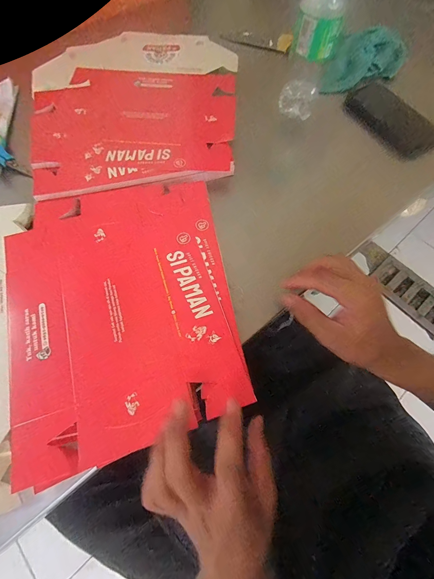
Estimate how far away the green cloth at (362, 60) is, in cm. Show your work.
Edges: (320, 77), (406, 51)
Actual span ≈ 16.9 cm
Span in the image = sqrt((406 - 320)^2 + (77 - 51)^2) = 90 px
Focal length ≈ 270 px
Depth = focal length * actual span / span in the image = 270 * 16.9 / 90 = 50.7 cm
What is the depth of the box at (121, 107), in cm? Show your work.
Edges: (31, 116), (235, 116)
Actual span ≈ 33.5 cm
Span in the image = 235 - 31 = 204 px
Depth = focal length * actual span / span in the image = 270 * 33.5 / 204 = 44.3 cm
